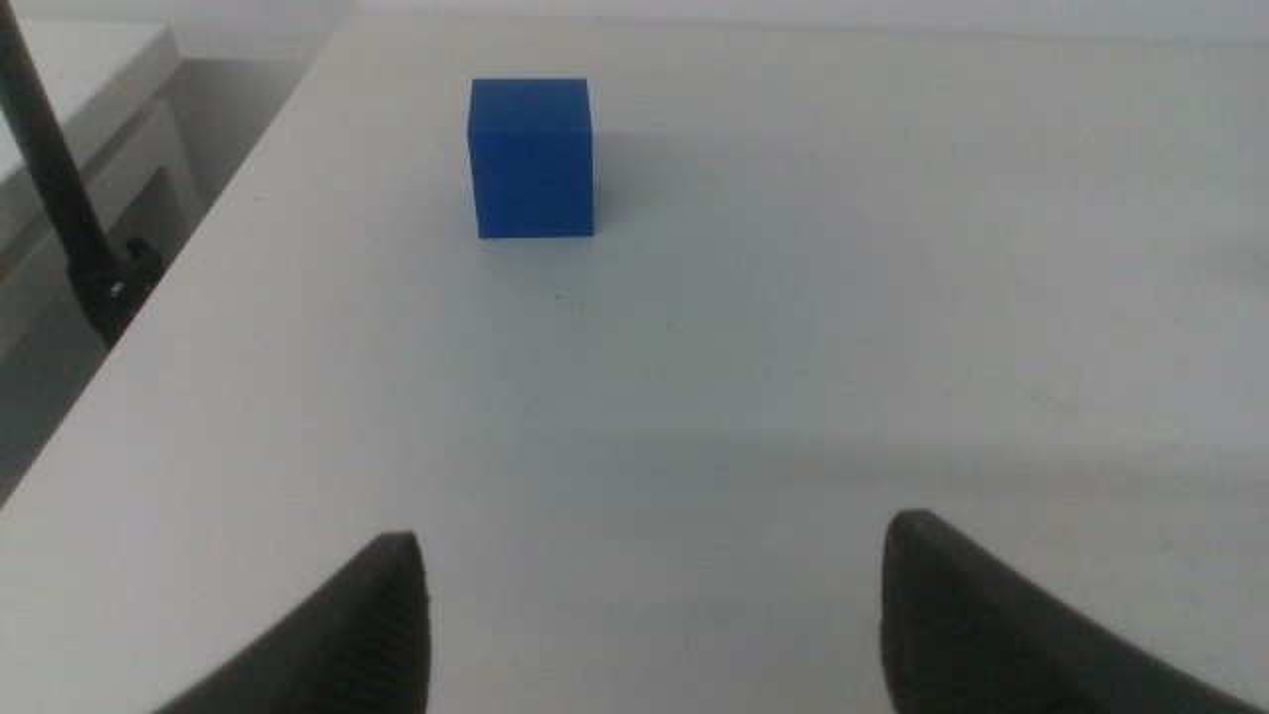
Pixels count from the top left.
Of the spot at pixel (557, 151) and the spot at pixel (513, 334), the spot at pixel (513, 334) is lower.
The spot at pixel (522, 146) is 4.3 cm above the work surface.
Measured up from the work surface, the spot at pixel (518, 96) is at 5.0 cm.
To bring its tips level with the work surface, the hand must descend 11.6 cm.
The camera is 21.5 cm above the work surface.
